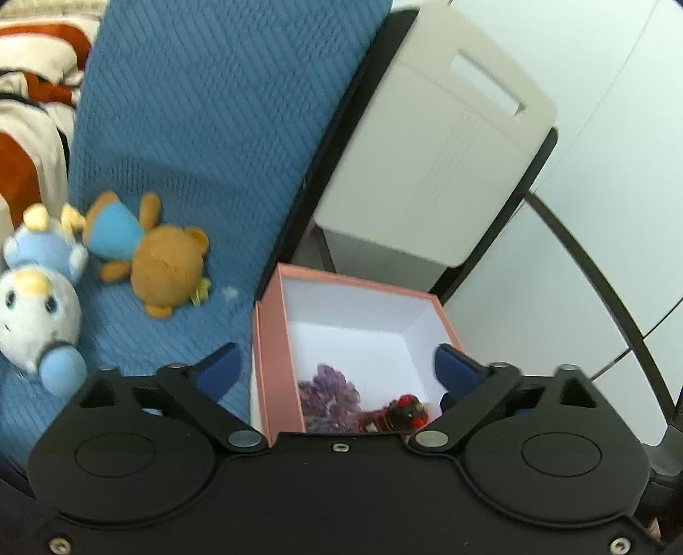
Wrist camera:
Which is nearer in depth, the spot at pixel [525, 173] or the pink box at pixel [277, 366]? Answer in a sentence.
Between the spot at pixel [525, 173] and the pink box at pixel [277, 366], the one closer to the camera is the pink box at pixel [277, 366].
From the camera's point of view, is the brown teddy bear at pixel [158, 257] or the spot at pixel [315, 83] farther away? Answer in a sentence.
Between the brown teddy bear at pixel [158, 257] and the spot at pixel [315, 83], the one that lies farther from the camera is the brown teddy bear at pixel [158, 257].
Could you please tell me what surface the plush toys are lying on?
They are lying on a blue quilted cover.
So how far away from us is the blue blanket at pixel [205, 129] in this picture? Answer in a sentence.
The distance from the camera to the blue blanket at pixel [205, 129] is 36.0 cm.
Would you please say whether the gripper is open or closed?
The gripper is open, with its two jaws spread wide apart.
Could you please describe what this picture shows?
A black two-jawed gripper is in front of plush toys on blue quilted fabric and a pink box with a white interior holding a purple item and a small dark and red item, next to a pale chair-like panel with a dark frame.
What's the camera depth reading for the spot at pixel [431, 162]? Answer in a sentence.
The camera depth at the spot at pixel [431, 162] is 42.3 cm.
